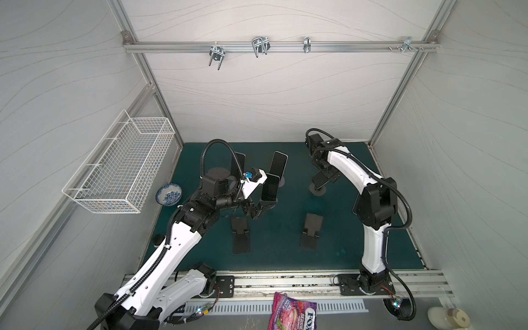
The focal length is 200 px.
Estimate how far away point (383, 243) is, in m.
0.593
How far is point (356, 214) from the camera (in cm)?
60.0
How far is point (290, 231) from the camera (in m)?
0.884
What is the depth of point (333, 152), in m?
0.662
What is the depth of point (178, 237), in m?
0.461
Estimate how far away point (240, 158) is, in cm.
94.1
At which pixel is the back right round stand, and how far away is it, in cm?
(319, 191), 103.1 cm
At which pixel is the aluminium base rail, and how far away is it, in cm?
(315, 284), 76.9 cm
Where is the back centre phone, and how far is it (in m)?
(279, 160), 0.972 m
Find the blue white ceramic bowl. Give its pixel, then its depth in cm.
(173, 192), 99.8 cm
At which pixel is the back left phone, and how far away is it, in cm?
(237, 164), 55.2 cm
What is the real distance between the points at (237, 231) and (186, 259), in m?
0.373
